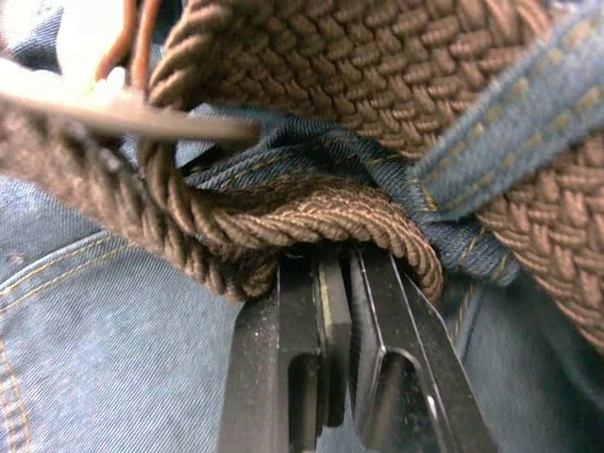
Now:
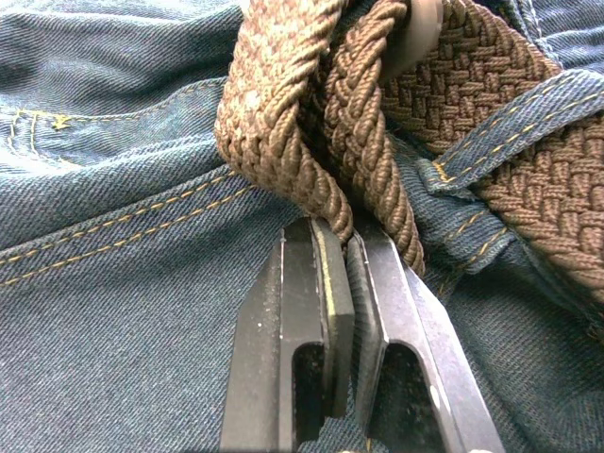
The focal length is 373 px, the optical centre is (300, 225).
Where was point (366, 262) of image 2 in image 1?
moved
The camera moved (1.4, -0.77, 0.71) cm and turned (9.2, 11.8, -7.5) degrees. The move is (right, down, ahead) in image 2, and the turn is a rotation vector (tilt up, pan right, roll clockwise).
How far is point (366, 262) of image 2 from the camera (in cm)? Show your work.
In image 1: it moved, so can't triangulate
Estimated depth ≈ 6.9 cm
